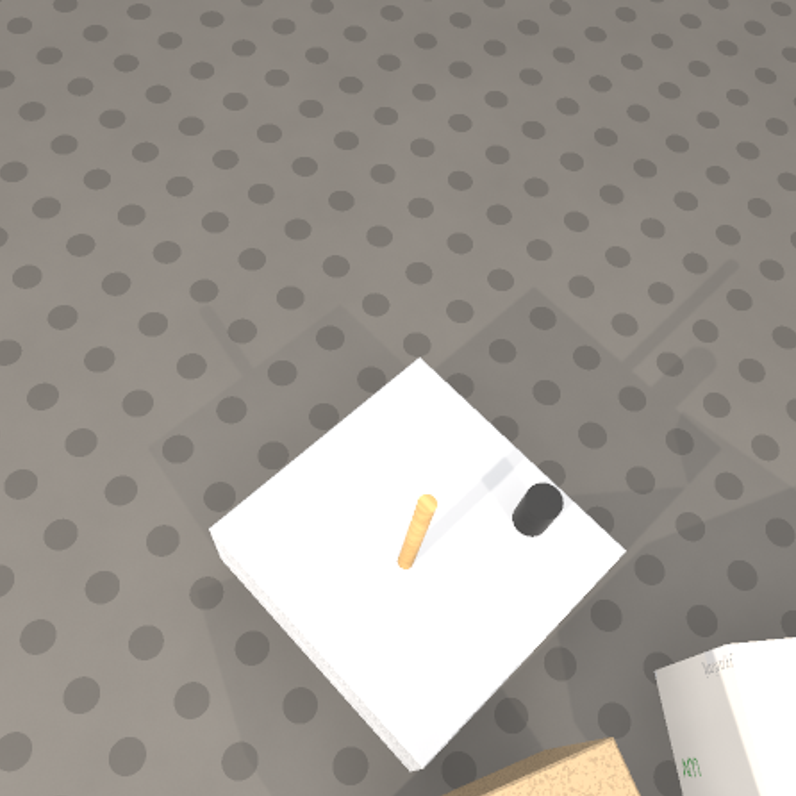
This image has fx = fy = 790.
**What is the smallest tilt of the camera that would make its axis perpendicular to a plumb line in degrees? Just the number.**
63

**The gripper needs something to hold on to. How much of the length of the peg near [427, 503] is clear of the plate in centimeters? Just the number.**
5.9

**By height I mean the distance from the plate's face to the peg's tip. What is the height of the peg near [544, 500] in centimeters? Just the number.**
1.9

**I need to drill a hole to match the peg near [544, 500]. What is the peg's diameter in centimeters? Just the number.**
1.3

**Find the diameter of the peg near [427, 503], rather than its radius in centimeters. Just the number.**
0.5

